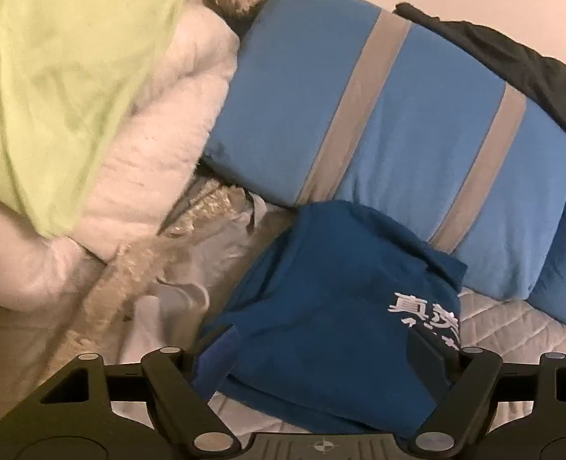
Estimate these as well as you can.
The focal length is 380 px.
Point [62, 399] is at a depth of 7.5cm.
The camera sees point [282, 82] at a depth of 45.3cm.
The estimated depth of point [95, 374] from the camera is 8.1cm.
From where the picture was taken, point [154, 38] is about 22.1cm away.
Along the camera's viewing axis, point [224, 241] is 44.5cm out.
